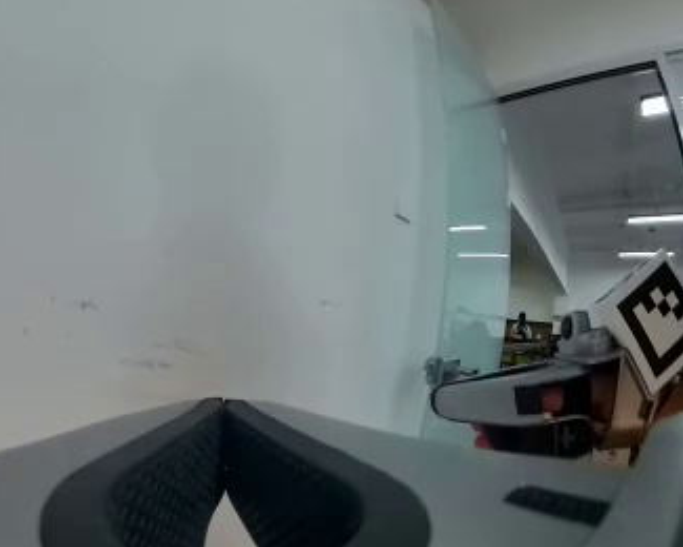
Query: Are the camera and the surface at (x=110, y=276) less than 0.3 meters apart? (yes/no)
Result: No.
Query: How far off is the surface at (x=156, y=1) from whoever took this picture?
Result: Looking through the camera, the surface at (x=156, y=1) is about 0.386 meters away.
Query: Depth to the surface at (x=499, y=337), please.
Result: Looking through the camera, the surface at (x=499, y=337) is about 1.608 meters away.
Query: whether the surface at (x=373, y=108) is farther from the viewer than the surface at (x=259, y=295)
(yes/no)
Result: Yes.
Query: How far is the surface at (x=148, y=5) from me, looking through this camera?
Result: The distance between the camera and the surface at (x=148, y=5) comes out to 0.376 meters.
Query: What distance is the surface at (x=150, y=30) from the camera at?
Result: The surface at (x=150, y=30) lies at roughly 0.386 meters from the camera.
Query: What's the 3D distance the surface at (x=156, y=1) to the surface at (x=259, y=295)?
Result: Taking depth into account, the surface at (x=156, y=1) and the surface at (x=259, y=295) are 0.597 meters apart.
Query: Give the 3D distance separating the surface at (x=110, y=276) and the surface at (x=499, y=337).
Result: The actual distance between the surface at (x=110, y=276) and the surface at (x=499, y=337) is close to 1.685 meters.
